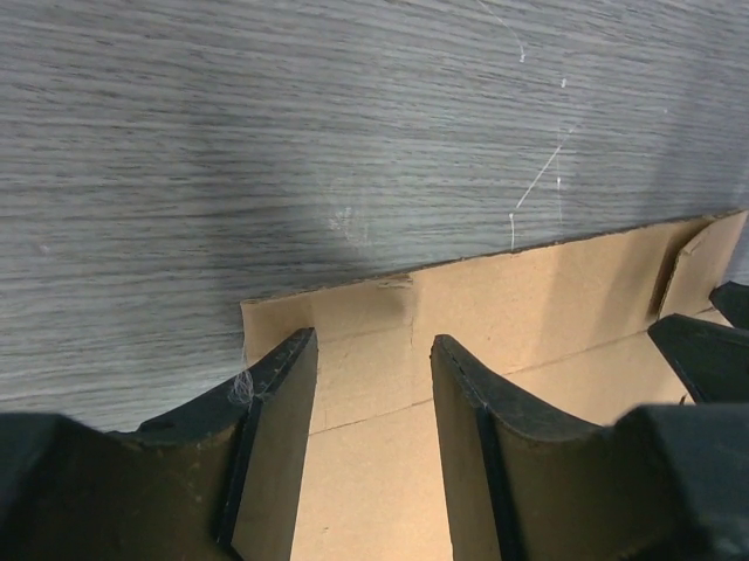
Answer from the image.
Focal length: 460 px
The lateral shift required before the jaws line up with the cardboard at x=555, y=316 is 82 millimeters right.
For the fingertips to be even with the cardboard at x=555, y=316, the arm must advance 35 millimeters.
